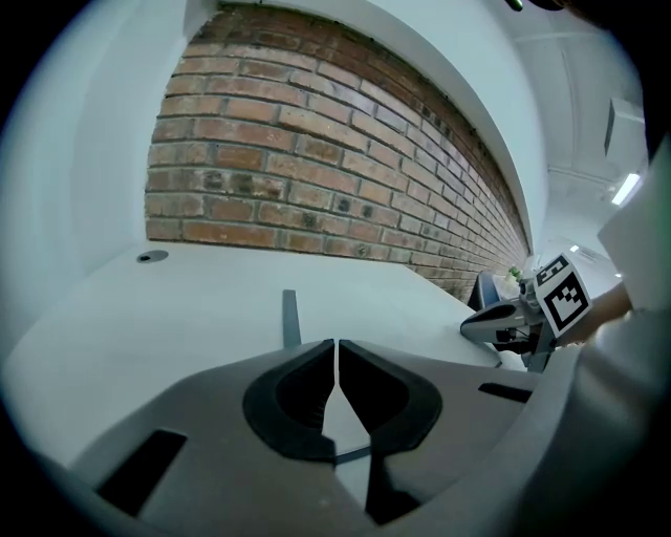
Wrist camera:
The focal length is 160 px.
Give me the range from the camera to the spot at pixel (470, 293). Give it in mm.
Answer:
1058 mm
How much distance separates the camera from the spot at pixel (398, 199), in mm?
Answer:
471 mm
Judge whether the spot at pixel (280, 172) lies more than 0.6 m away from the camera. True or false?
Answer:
false
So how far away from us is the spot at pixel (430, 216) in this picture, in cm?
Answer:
55 cm
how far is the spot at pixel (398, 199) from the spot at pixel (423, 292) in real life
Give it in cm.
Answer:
30 cm
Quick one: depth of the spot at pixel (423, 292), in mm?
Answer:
364 mm
